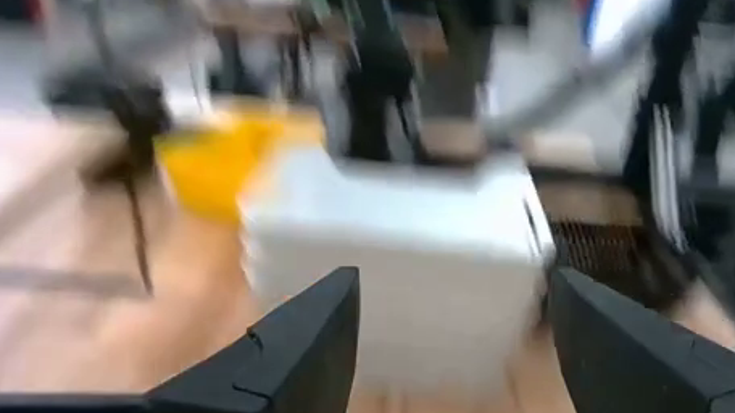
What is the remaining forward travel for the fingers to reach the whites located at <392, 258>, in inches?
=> 7 inches in the pointing direction.
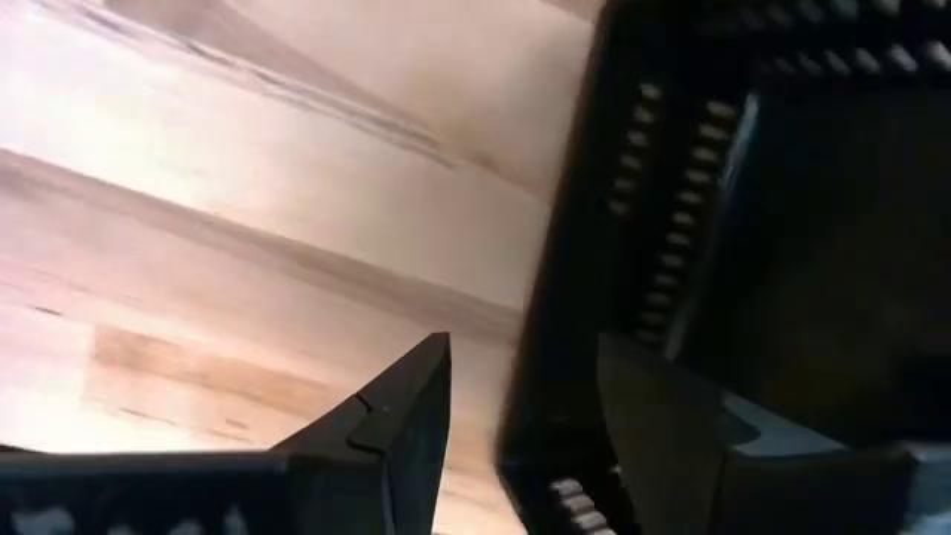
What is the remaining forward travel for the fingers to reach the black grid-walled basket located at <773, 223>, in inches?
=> 2 inches in the pointing direction.
